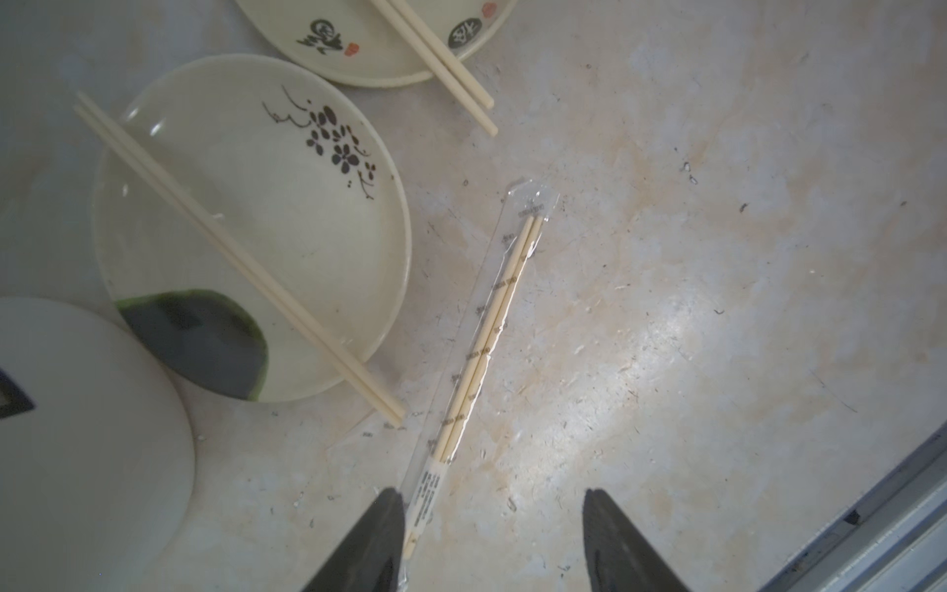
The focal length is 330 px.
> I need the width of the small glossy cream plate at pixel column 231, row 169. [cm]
The real width of the small glossy cream plate at pixel column 231, row 169 is roughly 15.1 centimetres.
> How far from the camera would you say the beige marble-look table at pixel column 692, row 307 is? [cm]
The distance from the camera to the beige marble-look table at pixel column 692, row 307 is 18.0 centimetres.
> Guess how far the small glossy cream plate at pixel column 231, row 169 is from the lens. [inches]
The camera is separated from the small glossy cream plate at pixel column 231, row 169 by 6.2 inches.
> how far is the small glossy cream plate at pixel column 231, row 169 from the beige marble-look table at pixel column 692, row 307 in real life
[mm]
The distance of the beige marble-look table at pixel column 692, row 307 from the small glossy cream plate at pixel column 231, row 169 is about 243 millimetres.
